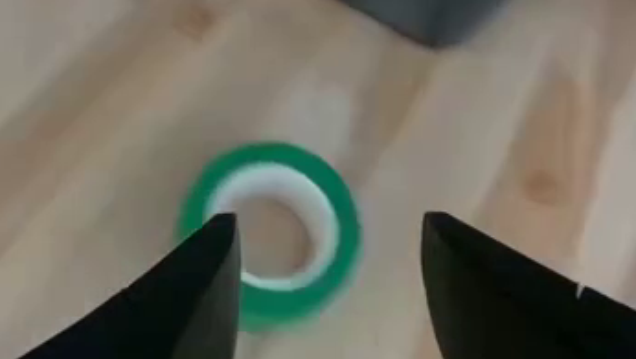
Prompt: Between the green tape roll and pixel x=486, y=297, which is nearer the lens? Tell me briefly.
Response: The nearer one is pixel x=486, y=297.

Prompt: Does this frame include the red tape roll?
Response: no

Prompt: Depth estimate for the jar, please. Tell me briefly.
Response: No jar in view, so I can't say.

